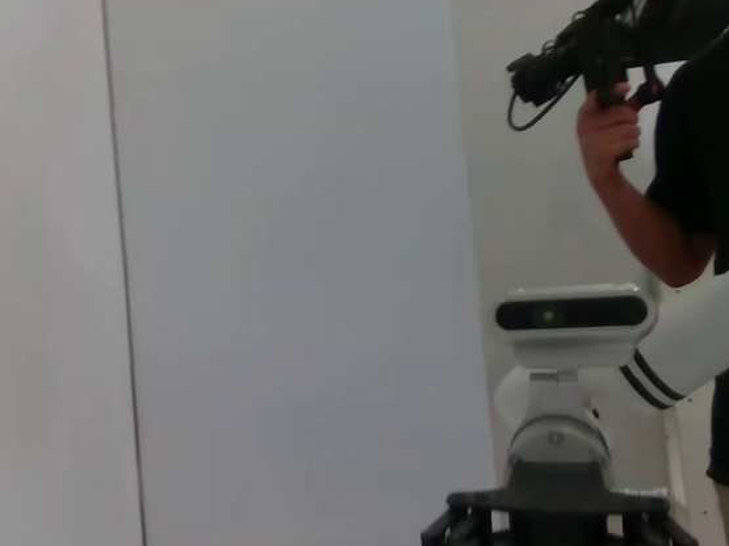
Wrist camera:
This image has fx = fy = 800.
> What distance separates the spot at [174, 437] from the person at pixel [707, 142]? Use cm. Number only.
69.3
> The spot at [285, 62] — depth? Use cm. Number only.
86.1
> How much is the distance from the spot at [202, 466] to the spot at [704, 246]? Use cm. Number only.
65.4
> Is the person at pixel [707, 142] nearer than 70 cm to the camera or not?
no
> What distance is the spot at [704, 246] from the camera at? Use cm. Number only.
98.7
